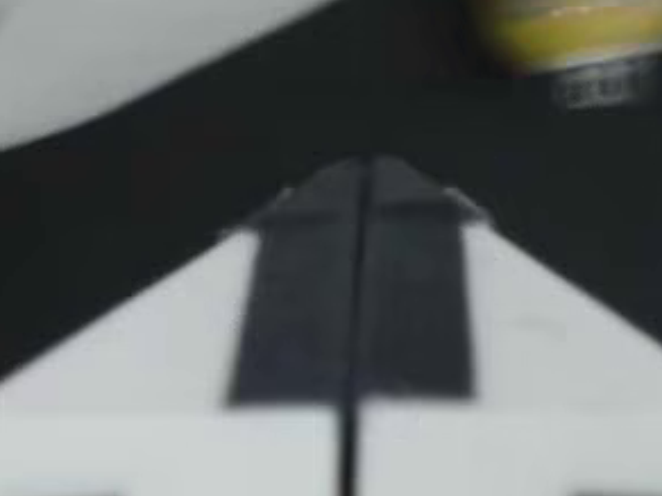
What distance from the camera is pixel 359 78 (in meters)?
0.47

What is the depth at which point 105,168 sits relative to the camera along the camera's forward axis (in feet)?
1.40

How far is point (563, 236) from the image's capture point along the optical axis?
0.50m

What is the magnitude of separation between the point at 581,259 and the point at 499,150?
0.05m

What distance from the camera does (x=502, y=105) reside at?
0.49 metres

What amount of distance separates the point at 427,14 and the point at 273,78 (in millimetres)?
61

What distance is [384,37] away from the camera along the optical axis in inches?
18.50

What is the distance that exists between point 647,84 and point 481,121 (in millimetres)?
73

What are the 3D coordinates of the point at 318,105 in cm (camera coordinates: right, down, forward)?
(-0.4, -4.5, 45.8)

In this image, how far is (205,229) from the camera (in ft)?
1.44

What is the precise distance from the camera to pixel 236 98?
44.6cm

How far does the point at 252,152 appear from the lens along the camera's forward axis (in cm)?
44.8

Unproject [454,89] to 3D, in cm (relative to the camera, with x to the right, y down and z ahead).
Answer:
(4.1, -5.3, 48.2)

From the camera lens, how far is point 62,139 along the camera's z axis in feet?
1.38

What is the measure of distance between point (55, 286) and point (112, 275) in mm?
17

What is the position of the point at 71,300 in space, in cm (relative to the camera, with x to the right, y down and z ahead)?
(-7.5, 1.5, 41.9)

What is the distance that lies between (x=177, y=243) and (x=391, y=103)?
8.8 centimetres

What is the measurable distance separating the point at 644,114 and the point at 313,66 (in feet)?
0.44
